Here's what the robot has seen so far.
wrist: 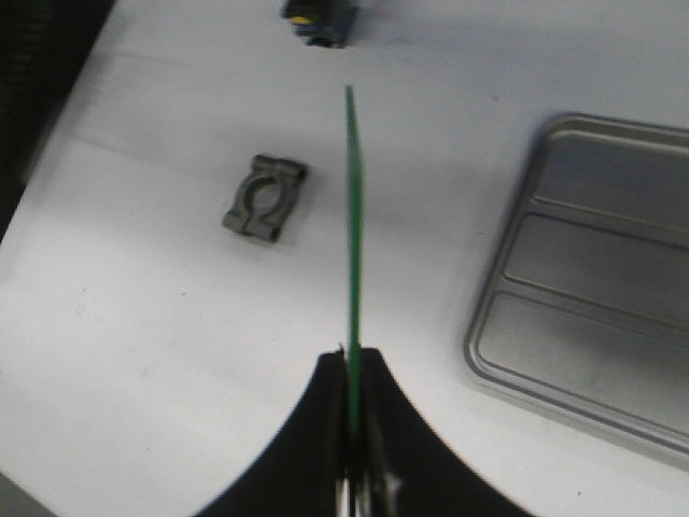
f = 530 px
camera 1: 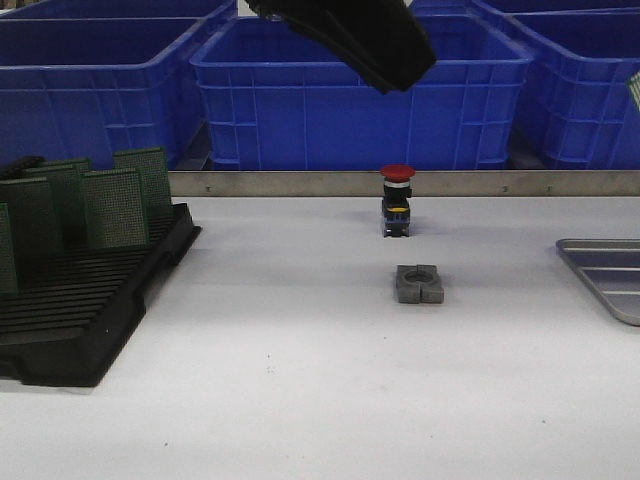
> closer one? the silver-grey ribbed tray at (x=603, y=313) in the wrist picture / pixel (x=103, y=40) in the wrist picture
the silver-grey ribbed tray at (x=603, y=313) in the wrist picture
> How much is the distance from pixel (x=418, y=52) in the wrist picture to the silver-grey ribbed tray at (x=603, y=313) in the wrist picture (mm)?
188 mm
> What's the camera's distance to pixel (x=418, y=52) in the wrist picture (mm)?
331 mm
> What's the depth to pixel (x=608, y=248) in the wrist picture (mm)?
257 mm
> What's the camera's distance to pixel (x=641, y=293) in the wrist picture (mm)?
246 mm
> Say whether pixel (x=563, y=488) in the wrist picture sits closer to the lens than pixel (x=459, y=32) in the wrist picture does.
yes
